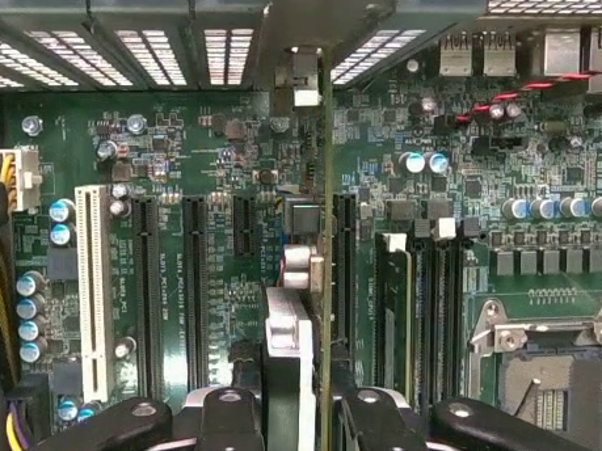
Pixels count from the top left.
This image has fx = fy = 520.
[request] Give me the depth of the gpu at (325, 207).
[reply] The distance between the lens and the gpu at (325, 207) is 13.3 centimetres.
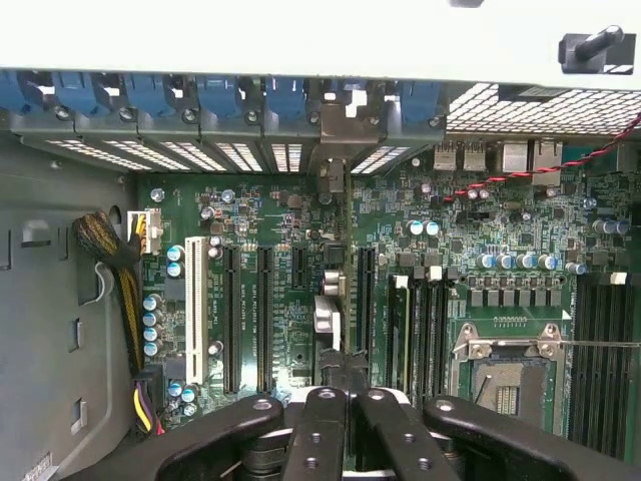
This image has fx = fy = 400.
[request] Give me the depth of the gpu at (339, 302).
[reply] The distance between the lens and the gpu at (339, 302) is 18.9 centimetres.
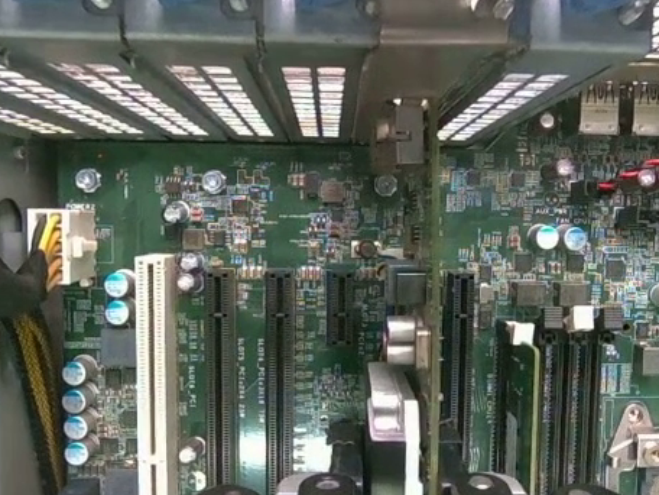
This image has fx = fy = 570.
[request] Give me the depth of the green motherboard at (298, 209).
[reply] The distance between the lens and the green motherboard at (298, 209) is 19.7 centimetres.
